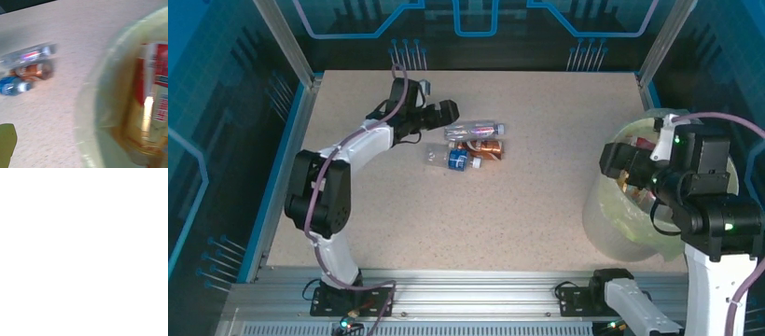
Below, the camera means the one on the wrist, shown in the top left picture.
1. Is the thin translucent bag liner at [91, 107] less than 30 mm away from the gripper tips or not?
No.
